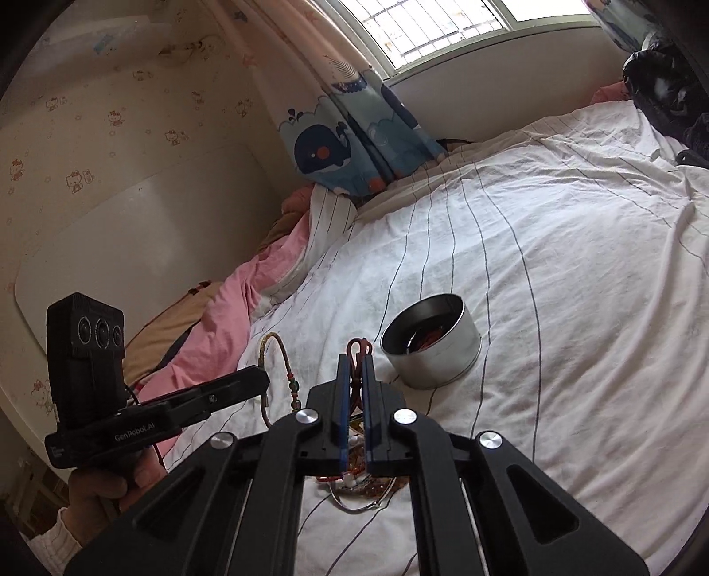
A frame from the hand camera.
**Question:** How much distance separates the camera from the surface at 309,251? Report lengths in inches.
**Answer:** 31.4 inches

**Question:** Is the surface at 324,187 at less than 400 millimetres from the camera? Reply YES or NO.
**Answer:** NO

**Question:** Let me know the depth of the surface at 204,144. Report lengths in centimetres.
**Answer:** 102.8 centimetres

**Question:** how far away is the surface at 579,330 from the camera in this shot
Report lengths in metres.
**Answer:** 0.177 metres

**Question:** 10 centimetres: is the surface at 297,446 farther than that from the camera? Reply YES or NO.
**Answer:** NO

